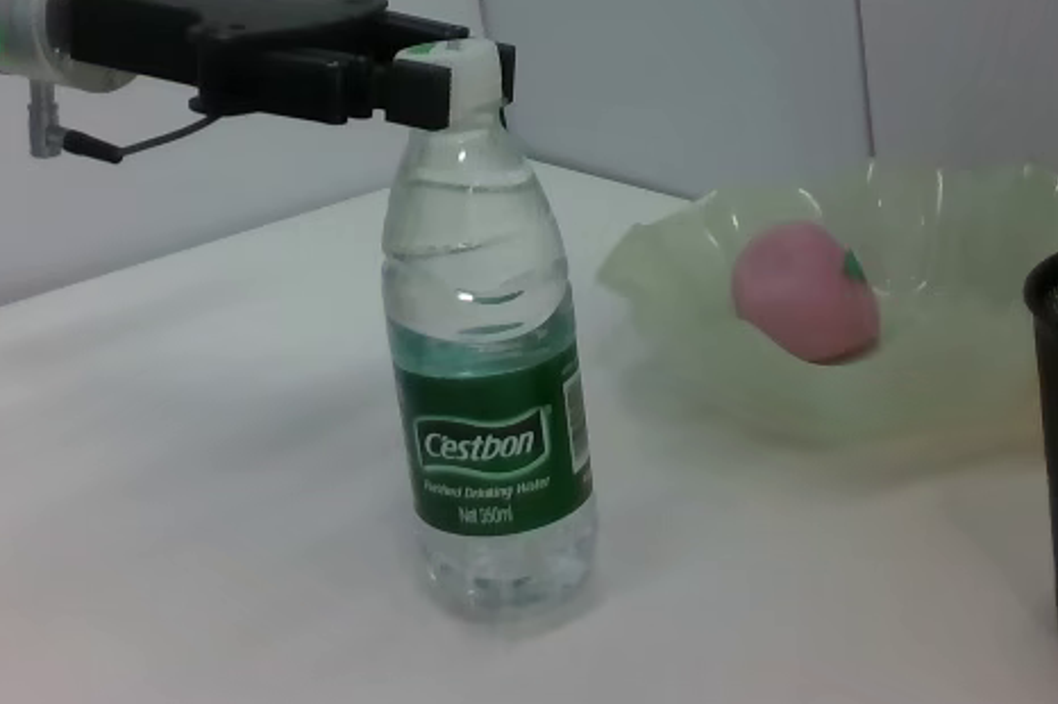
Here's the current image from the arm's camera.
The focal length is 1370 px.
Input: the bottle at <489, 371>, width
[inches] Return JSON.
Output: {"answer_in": 2.3}
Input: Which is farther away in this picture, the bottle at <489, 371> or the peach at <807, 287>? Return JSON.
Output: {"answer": "peach"}
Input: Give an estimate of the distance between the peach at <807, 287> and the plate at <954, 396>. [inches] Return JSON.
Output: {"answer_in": 3.0}
